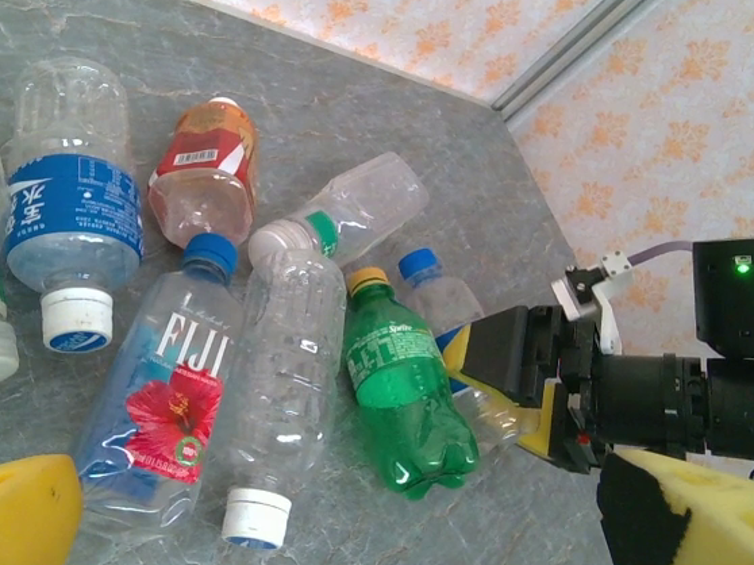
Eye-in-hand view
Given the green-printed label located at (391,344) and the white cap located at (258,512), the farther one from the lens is the green-printed label.
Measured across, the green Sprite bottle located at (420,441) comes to 60 mm.
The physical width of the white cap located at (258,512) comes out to 28 mm.
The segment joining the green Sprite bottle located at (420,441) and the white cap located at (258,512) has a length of 105 mm.
